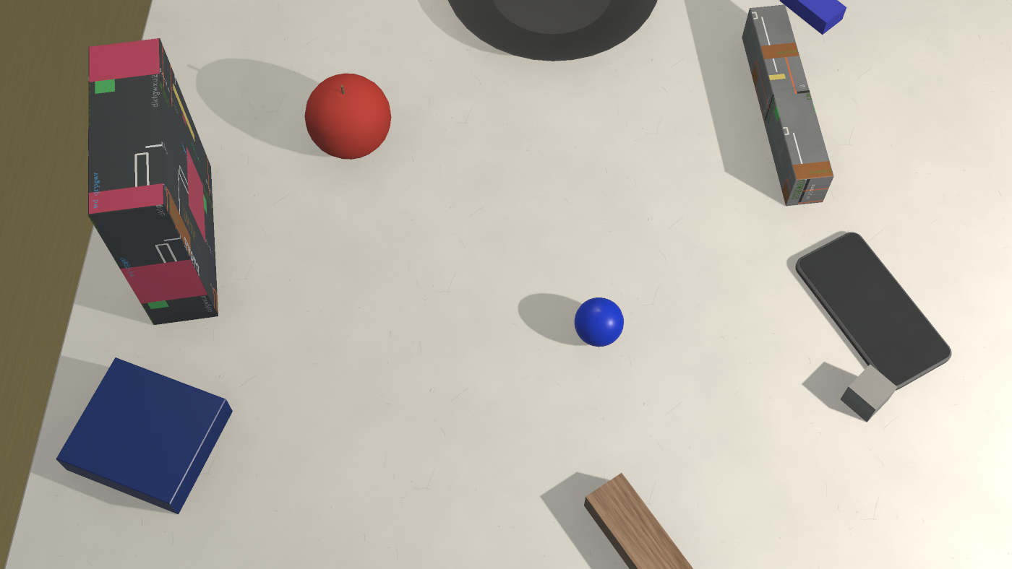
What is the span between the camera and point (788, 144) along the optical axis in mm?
1122

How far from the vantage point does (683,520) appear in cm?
101.0

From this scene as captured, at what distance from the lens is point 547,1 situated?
1.253m

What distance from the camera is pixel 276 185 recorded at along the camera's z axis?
3.801 ft

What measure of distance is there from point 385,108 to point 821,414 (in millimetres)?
474

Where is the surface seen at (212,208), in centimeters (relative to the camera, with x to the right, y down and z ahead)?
(-27.2, -7.1, 114.6)

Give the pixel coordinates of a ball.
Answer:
(598, 322)

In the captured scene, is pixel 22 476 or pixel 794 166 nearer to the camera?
pixel 794 166

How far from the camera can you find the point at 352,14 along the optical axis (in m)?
1.252

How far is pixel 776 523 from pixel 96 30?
1.734 m

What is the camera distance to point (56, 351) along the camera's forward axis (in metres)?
1.982

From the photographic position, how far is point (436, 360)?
1.076 meters

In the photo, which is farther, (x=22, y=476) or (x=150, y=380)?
(x=22, y=476)

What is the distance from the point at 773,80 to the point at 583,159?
19.1 centimetres

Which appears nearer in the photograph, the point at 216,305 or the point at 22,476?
the point at 216,305

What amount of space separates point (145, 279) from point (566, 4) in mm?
510

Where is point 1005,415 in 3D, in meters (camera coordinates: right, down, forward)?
(0.424, 0.112, 1.051)

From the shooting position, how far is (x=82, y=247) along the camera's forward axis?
2.069 m
